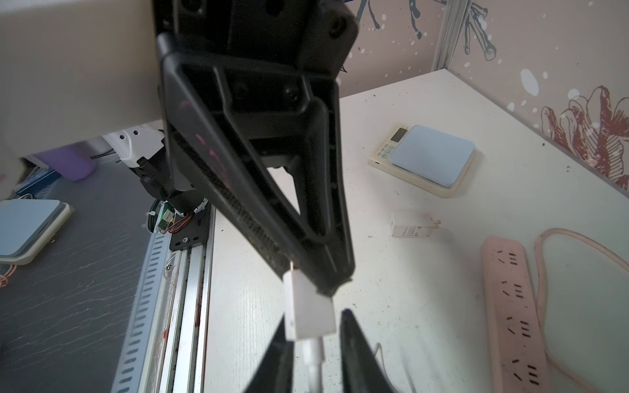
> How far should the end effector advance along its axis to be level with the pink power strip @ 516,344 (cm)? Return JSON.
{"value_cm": 9.3}
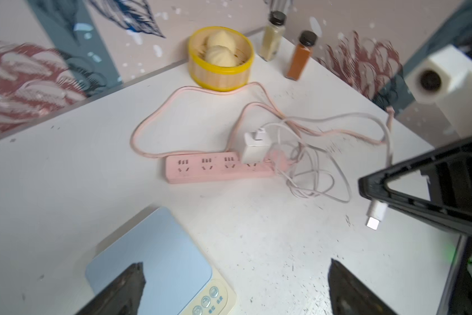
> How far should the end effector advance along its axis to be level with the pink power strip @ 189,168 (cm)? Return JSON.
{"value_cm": 23.5}
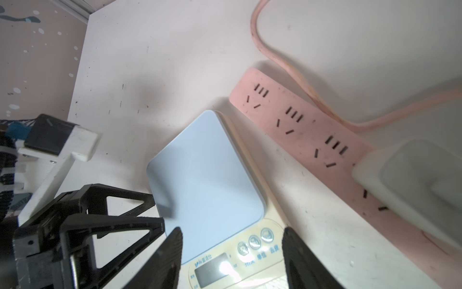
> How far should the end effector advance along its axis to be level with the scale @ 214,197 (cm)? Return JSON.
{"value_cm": 6.8}
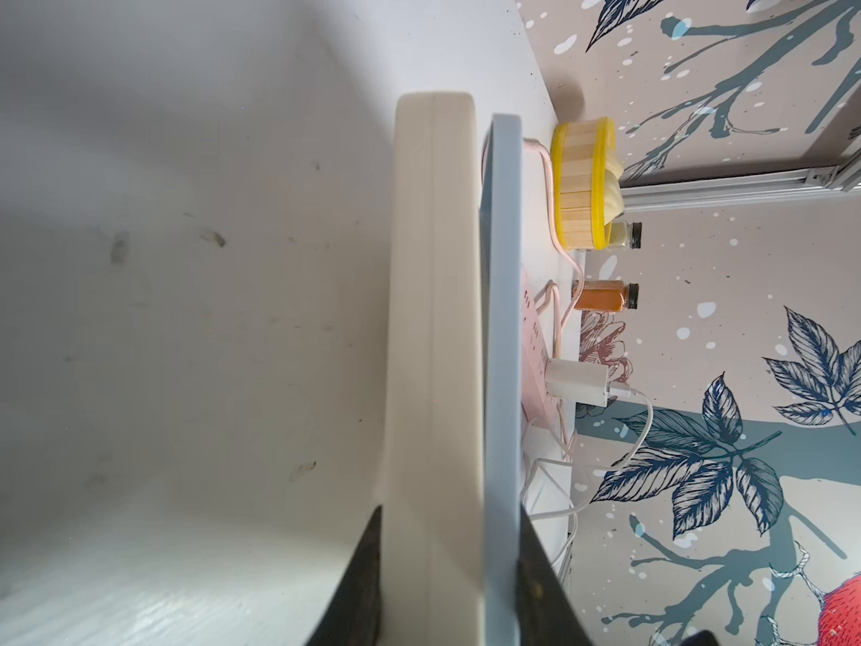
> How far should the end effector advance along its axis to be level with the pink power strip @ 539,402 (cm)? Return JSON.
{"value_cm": 24.0}
